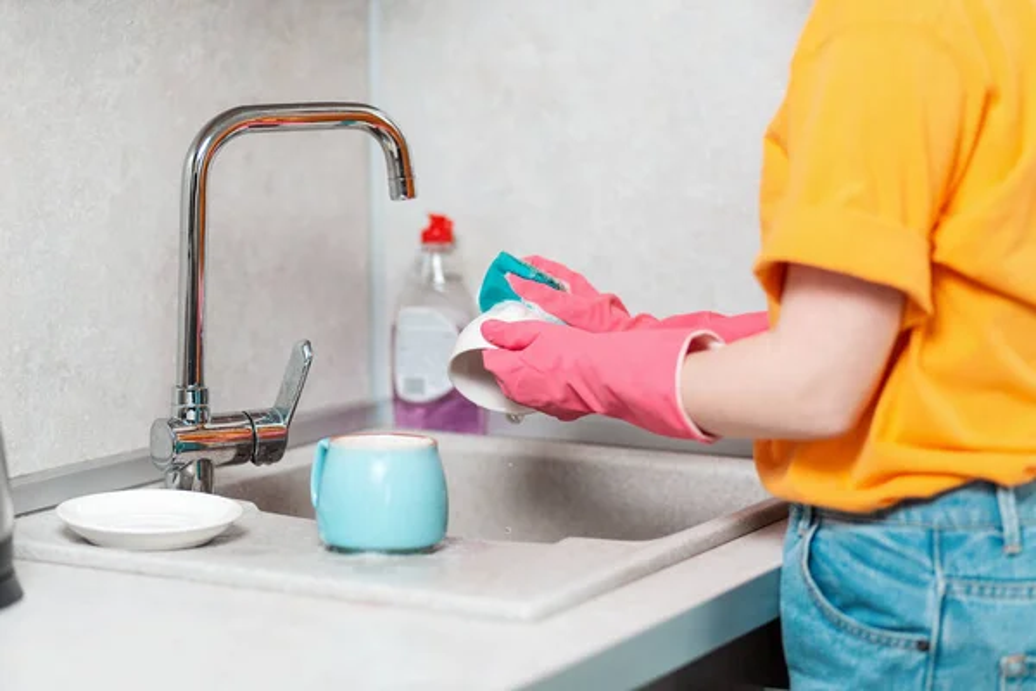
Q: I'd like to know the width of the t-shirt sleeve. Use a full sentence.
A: From the image, the width of the t-shirt sleeve is estimated at 0.19 meters.
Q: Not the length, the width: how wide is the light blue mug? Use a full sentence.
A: Width-wise, the light blue mug comes in at 0.12 meters.
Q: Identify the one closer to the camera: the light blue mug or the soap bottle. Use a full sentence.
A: Comparing the light blue mug with the soap bottle, the nearer to the camera is the light blue mug.
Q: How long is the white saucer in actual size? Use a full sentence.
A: The real-world length of the white saucer comes to approximately 0.16 meters.
